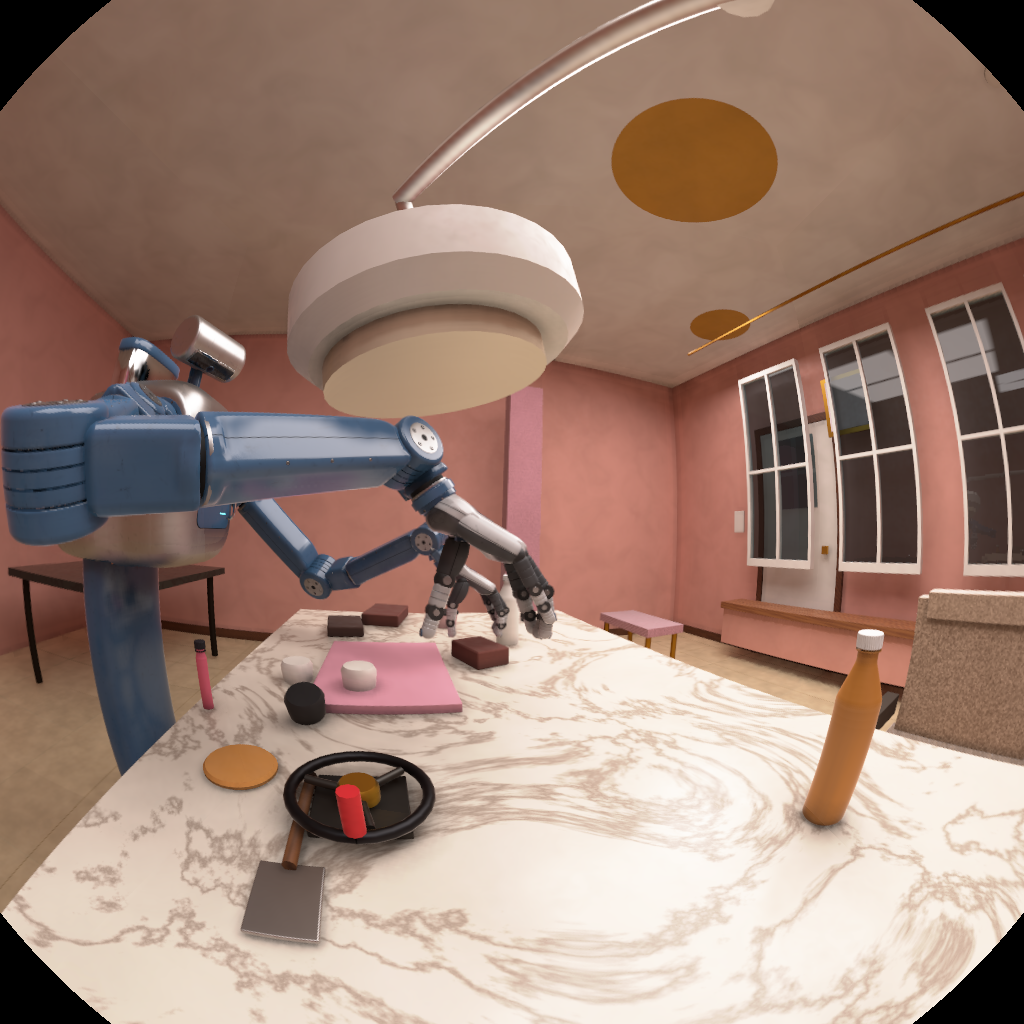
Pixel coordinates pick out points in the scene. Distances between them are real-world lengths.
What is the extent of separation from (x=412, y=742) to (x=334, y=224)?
283.8 cm

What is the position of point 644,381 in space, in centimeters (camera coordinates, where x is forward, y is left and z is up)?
(455.6, -166.8, 164.2)

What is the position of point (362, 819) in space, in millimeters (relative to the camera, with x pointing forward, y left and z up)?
(274, 143, -294)

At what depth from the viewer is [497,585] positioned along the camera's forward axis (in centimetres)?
386.1

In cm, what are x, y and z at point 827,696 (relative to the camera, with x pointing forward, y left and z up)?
(191.9, -223.4, -130.6)

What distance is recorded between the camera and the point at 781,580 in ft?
9.861

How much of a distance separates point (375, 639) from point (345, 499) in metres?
2.640

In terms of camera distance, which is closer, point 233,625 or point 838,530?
point 838,530

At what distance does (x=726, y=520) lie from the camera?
3.783m

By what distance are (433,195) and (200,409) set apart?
2.030 metres

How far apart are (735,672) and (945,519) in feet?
6.927

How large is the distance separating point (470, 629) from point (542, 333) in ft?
3.396

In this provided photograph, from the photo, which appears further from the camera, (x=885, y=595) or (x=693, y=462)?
(x=693, y=462)

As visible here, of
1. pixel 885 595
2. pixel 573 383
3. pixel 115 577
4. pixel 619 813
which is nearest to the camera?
pixel 619 813

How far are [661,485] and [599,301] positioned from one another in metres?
2.421

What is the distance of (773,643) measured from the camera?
8.694ft

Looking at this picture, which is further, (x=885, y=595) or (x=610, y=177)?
(x=885, y=595)

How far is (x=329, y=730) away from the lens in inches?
21.14

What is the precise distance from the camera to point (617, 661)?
1.000 metres

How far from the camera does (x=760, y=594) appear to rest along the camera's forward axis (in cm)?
321.4

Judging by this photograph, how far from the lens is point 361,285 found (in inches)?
17.96

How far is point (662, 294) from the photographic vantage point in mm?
2706

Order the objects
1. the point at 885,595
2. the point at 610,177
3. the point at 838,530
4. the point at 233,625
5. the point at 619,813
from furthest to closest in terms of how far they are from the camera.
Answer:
the point at 233,625 → the point at 838,530 → the point at 885,595 → the point at 610,177 → the point at 619,813
